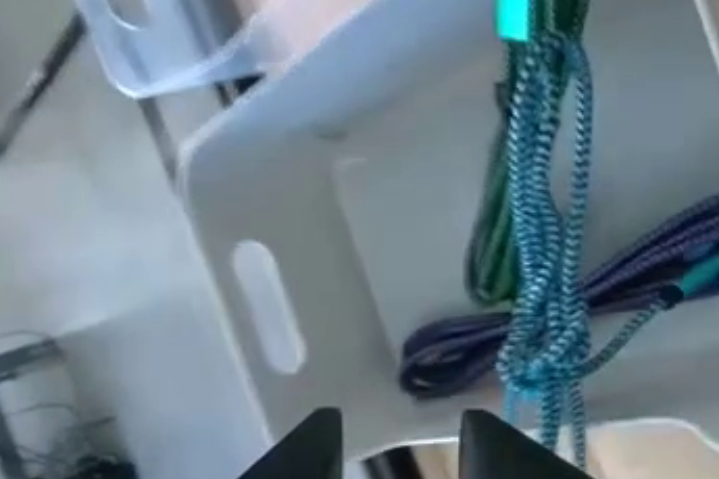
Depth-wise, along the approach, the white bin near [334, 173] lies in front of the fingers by 0.211 meters.
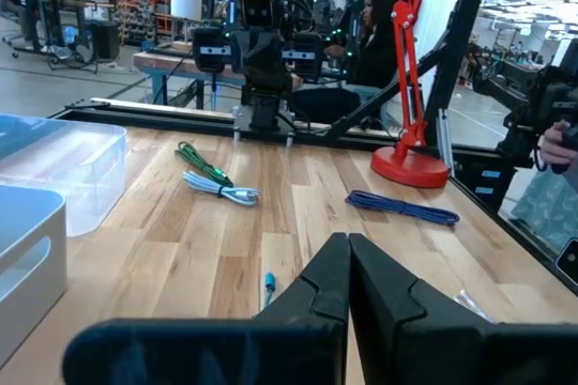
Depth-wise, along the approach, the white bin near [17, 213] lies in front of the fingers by 0.159 meters.
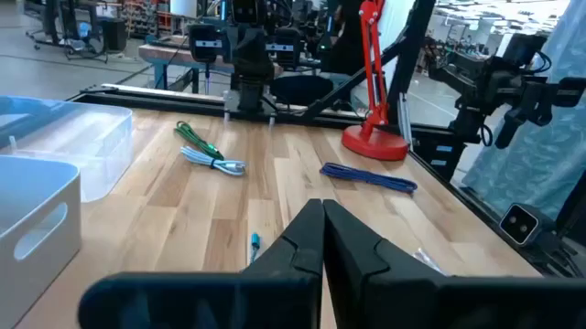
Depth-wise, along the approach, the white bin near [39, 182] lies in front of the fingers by 0.159 meters.
